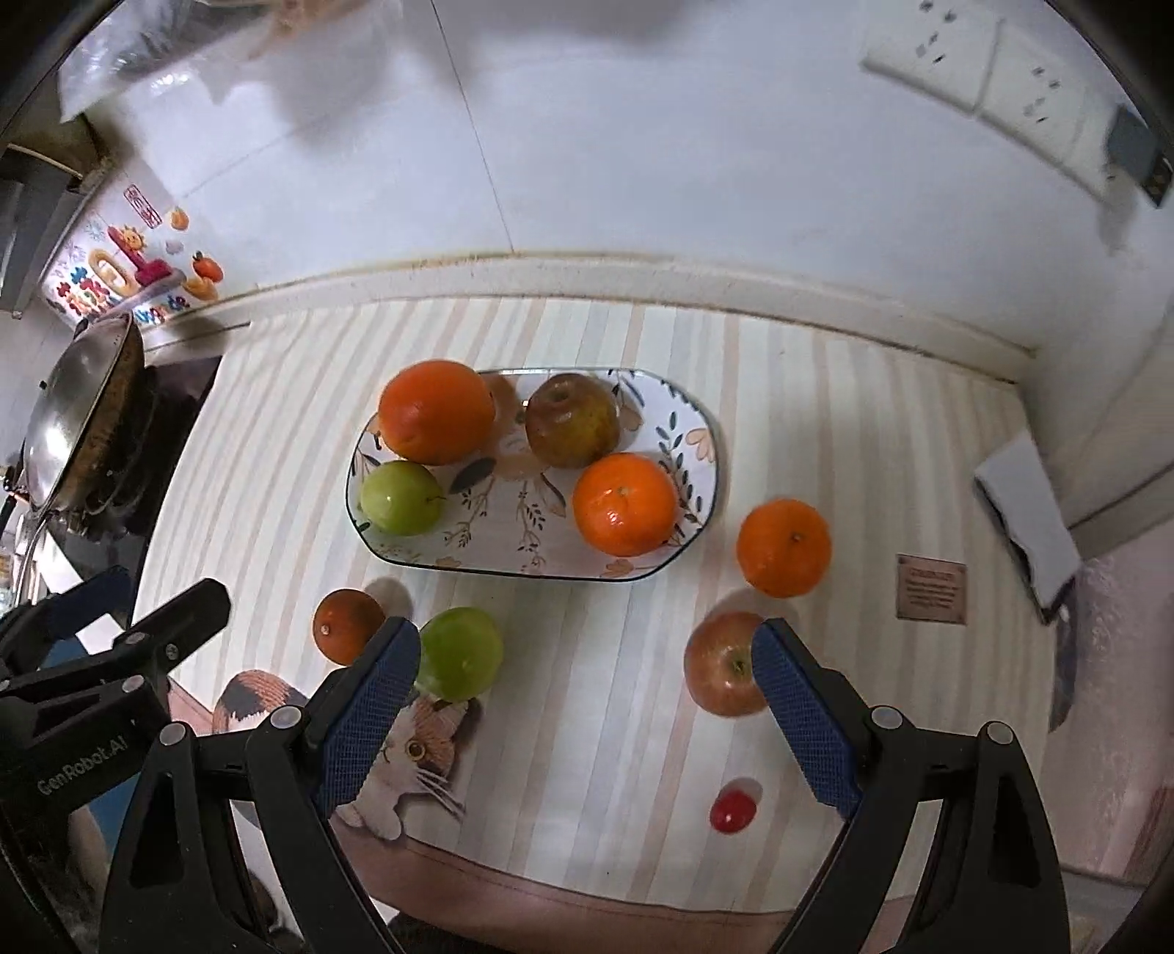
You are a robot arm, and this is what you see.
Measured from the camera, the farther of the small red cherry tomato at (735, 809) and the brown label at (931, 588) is the brown label.
